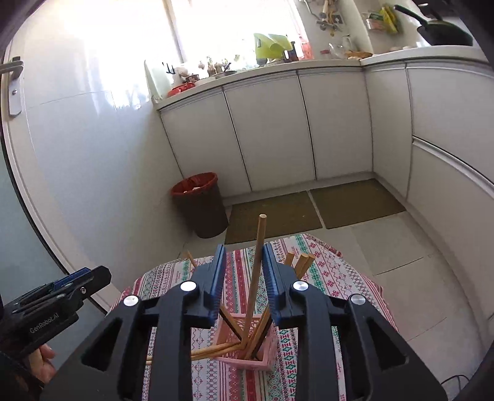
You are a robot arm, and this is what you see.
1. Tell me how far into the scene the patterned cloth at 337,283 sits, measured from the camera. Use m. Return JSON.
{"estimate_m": 0.336}
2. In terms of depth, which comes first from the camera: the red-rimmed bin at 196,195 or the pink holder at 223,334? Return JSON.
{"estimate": "pink holder"}
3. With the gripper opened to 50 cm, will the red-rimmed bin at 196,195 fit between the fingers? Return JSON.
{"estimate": true}
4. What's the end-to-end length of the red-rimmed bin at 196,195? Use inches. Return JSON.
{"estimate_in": 14.4}
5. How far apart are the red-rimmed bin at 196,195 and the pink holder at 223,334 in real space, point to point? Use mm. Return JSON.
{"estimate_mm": 724}
